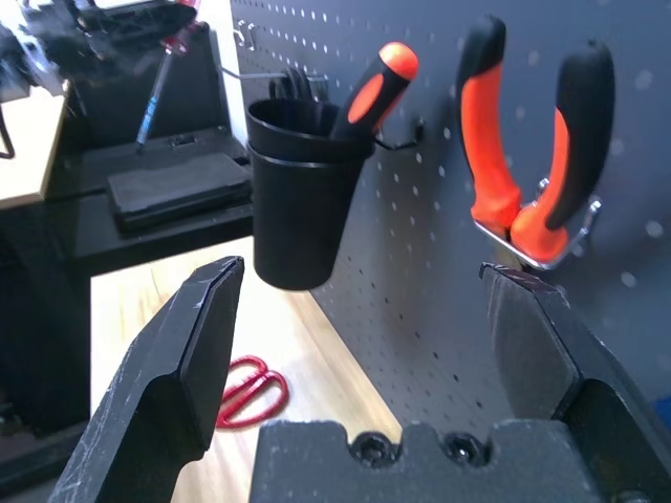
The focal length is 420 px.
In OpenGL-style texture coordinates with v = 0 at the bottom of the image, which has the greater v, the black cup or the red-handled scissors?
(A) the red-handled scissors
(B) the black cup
B
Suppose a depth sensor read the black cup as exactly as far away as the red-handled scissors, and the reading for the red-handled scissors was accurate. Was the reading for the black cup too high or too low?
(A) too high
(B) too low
A
